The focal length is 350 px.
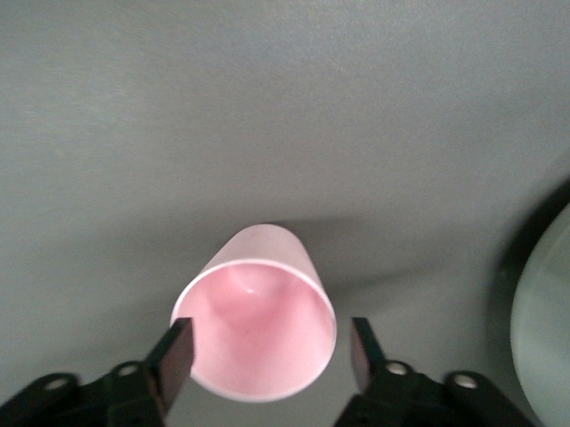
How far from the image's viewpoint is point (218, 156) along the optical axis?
22.1cm

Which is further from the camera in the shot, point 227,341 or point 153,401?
point 227,341

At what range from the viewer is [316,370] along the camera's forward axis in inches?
6.75

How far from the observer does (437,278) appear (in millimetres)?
245

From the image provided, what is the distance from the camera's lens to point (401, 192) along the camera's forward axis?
8.98 inches

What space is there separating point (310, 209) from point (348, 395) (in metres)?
0.157

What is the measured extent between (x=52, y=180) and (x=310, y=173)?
0.555 ft

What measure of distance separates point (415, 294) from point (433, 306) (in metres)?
0.018

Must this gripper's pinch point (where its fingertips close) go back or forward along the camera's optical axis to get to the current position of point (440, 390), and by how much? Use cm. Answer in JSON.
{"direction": "back", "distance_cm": 5.7}

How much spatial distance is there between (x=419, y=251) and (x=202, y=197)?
6.01 inches

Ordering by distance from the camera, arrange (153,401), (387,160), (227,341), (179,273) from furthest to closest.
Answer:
(179,273) → (387,160) → (227,341) → (153,401)

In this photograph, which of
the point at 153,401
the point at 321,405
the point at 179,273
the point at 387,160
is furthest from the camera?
the point at 321,405

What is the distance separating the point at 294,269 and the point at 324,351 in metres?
0.049

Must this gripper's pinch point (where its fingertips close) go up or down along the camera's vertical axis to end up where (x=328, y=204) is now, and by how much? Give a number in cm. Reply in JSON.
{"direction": "up", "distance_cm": 6.7}

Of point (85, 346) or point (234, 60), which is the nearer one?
point (234, 60)

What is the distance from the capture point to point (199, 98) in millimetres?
211

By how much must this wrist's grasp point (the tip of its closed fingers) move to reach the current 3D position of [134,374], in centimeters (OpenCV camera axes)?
(-3.9, -0.8, -5.3)

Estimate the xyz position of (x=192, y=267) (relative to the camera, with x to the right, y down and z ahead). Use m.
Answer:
(-0.066, 0.037, 0.242)

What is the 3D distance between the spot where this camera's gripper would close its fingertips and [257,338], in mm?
53

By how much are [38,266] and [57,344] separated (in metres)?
0.064

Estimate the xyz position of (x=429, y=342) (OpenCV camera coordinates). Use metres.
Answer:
(0.108, 0.097, 0.259)

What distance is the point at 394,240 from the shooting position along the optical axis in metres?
0.237

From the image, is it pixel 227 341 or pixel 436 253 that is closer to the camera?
pixel 227 341

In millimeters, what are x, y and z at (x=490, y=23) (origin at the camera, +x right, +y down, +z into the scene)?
(119, -113, 201)

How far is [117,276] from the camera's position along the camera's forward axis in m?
0.243

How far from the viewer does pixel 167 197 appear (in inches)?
8.98

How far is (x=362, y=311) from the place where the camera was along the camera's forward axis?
0.827ft
